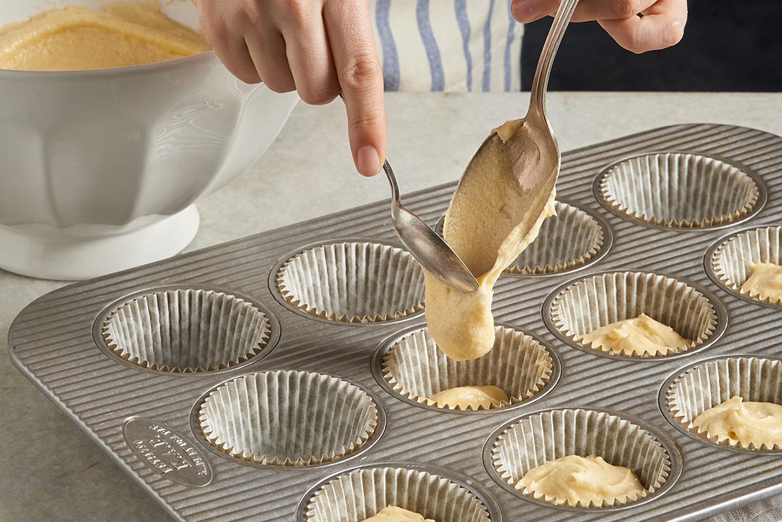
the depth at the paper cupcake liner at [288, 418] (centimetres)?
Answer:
63.5 centimeters
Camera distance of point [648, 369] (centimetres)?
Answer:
62.4 centimeters
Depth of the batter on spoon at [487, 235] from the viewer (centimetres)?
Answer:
61.4 centimeters
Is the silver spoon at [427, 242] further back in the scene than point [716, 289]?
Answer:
no
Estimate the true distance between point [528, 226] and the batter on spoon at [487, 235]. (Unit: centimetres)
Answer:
2.7 centimeters
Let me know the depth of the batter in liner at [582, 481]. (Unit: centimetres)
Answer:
58.9 centimeters
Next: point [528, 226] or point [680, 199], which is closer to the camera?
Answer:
point [528, 226]
